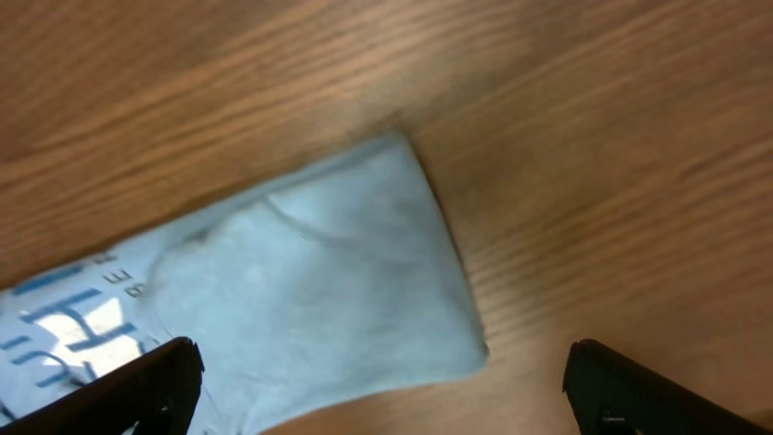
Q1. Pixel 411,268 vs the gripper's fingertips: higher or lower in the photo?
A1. higher

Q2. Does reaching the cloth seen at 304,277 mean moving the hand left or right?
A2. left

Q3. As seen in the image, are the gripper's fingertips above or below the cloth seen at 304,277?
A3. below

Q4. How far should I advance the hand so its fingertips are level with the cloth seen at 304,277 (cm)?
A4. 11

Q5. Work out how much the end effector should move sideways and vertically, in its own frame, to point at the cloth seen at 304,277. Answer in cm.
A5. left 4 / down 5

